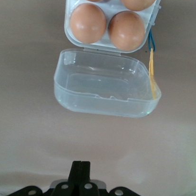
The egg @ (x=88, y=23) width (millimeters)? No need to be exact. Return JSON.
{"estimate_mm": 42}
